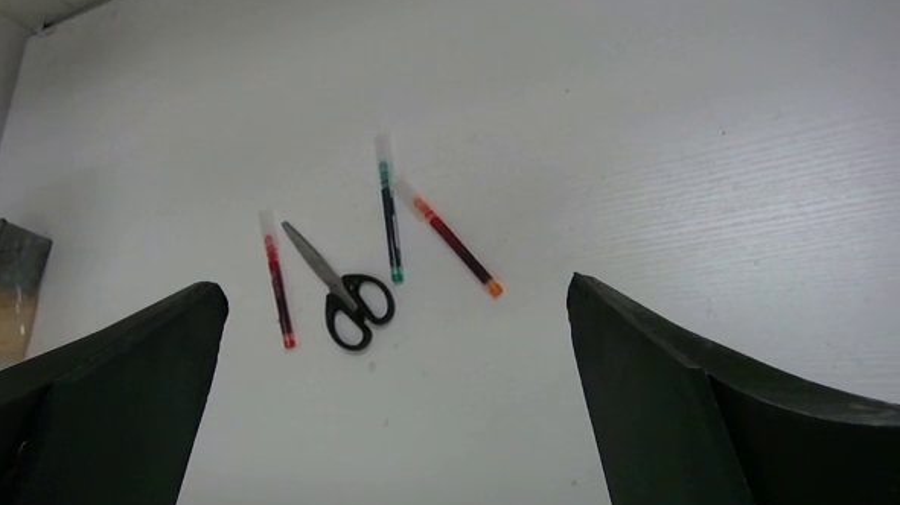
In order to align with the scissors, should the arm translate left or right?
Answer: left
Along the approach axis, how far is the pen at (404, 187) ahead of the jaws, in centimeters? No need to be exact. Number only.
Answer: 28
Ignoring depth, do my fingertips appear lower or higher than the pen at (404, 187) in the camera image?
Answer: lower
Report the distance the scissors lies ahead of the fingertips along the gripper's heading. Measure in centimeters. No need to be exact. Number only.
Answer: 19
